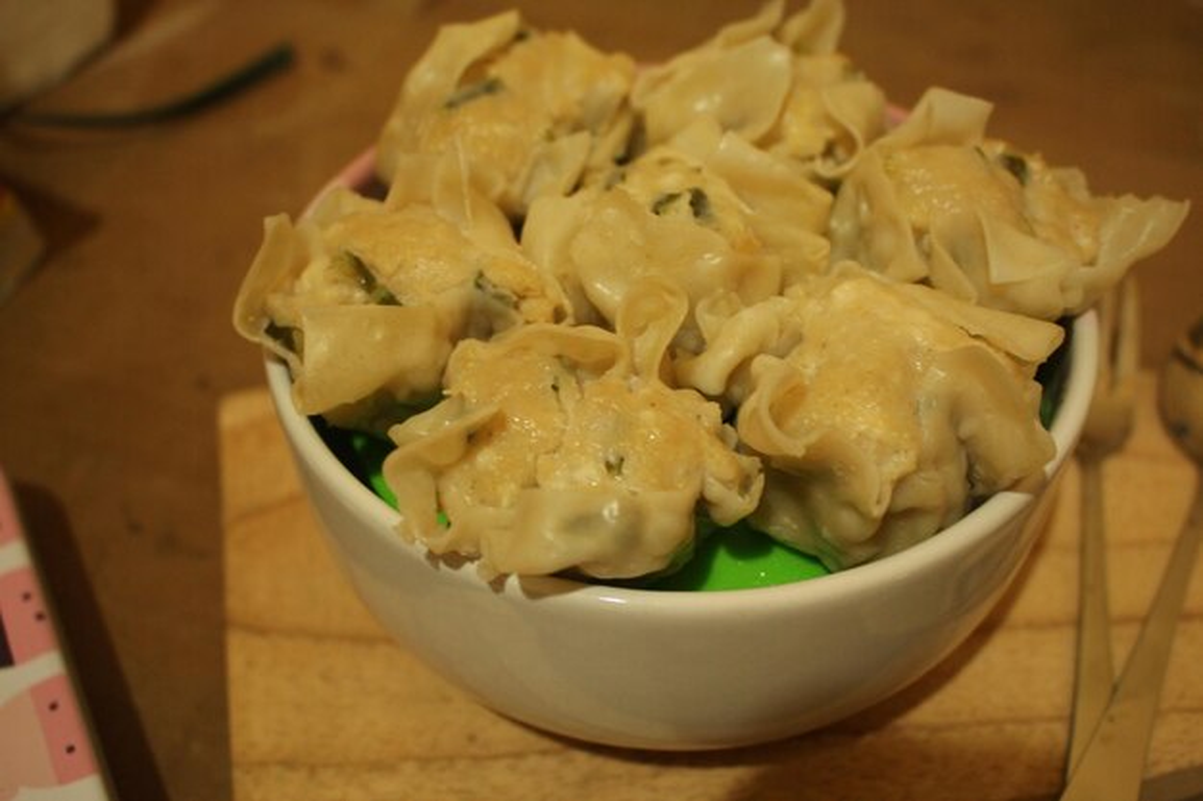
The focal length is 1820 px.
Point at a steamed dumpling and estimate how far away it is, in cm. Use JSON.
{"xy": [569, 452], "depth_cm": 31.5}
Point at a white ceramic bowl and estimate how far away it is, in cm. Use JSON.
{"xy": [683, 631], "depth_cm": 30.7}
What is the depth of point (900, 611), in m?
0.318
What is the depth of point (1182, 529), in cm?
40.9
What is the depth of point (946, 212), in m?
0.355
